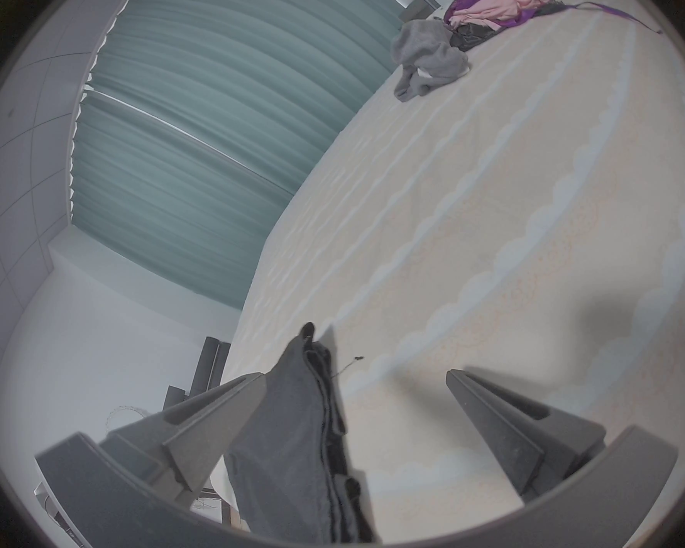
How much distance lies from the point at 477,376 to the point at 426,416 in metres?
0.039

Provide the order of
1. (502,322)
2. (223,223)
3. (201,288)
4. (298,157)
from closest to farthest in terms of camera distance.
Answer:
(502,322)
(298,157)
(223,223)
(201,288)

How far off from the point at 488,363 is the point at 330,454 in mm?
129

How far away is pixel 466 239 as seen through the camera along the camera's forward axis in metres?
0.122

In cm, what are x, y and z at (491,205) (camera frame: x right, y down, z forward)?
(10.2, -4.8, 11.3)

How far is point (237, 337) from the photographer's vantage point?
693 millimetres

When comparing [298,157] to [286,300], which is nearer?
[286,300]

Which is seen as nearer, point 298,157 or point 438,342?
point 438,342

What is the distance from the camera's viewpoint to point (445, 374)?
0.318ft

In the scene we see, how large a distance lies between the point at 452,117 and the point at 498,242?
19.9cm

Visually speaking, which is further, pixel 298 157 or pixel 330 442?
pixel 298 157

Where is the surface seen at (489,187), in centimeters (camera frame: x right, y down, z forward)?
(10.8, -6.4, 11.9)

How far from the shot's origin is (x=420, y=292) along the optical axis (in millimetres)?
138

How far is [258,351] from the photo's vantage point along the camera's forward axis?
1.286ft

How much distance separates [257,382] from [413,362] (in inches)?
3.64

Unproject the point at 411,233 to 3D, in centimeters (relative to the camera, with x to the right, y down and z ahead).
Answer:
(6.1, -3.6, 17.1)

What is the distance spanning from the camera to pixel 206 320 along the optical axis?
2.002 m

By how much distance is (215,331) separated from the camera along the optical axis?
199.8 centimetres

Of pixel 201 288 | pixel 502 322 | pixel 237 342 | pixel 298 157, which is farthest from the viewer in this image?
pixel 201 288

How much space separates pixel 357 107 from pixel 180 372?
2957 mm

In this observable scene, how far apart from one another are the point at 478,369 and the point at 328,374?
130 millimetres

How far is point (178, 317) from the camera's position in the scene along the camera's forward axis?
178.9 cm

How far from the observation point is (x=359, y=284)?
0.204 m
